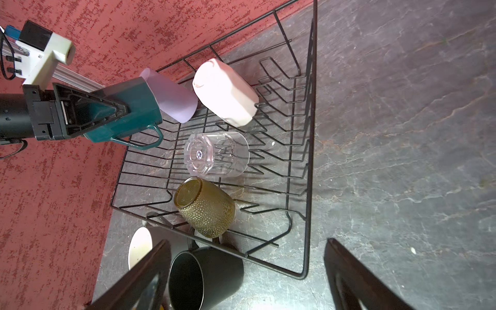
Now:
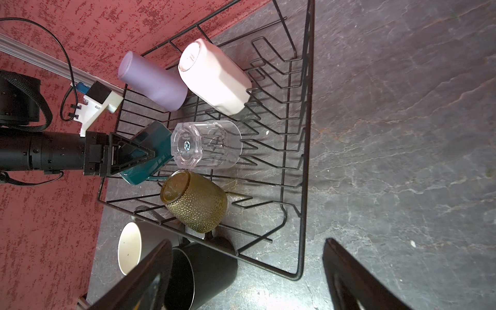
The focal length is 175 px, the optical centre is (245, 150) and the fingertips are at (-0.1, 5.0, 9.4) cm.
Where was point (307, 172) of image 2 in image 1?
[311, 181]
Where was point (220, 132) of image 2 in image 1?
[229, 143]
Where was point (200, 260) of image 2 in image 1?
[209, 264]
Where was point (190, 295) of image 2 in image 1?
[198, 300]
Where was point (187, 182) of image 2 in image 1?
[199, 189]
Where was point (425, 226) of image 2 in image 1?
[424, 234]
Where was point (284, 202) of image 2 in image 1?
[289, 209]
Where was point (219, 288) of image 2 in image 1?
[225, 293]
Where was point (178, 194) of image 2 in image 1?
[190, 199]
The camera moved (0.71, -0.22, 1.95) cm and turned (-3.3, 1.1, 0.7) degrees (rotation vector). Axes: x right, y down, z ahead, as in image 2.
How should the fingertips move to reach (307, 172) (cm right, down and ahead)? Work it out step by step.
Match in image 1: (311, 181)
Lens distortion: small
With the camera's turn undone = (311, 181) rotated by (3.3, -1.1, -0.7) degrees = (307, 170)
Shift in y = 170 − 172 = -2 px, too small to triangulate
Estimated depth ≈ 16.0 cm
Right of the camera = (x − centre x) × depth ÷ focal length = (307 − 245) × 16.0 ÷ 175 = 5.7 cm
Down from the camera = (y − centre y) × depth ÷ focal length = (172 − 150) × 16.0 ÷ 175 = 2.0 cm
From the fingertips = (right, down, depth) − fingertips = (5.7, 2.0, 16.0) − (-0.1, 5.0, 9.4) = (5.8, -3.0, 6.6) cm
If I closed now, would that point be between the fingertips? no
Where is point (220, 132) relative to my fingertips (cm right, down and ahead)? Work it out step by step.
Match in image 1: (229, 143)
Lens distortion: small
With the camera's turn undone = (229, 143) rotated by (3.3, -1.1, -0.7) degrees = (225, 133)
Shift in x = 225 − 220 = 5 px, too small to triangulate
Estimated depth ≈ 27.5 cm
Right of the camera ≈ -3.9 cm
Down from the camera ≈ -2.6 cm
From the fingertips = (right, down, depth) − fingertips = (-3.9, -2.6, 27.5) − (-0.1, 5.0, 9.4) = (-3.8, -7.6, 18.1) cm
If I closed now, would that point be between the fingertips? no
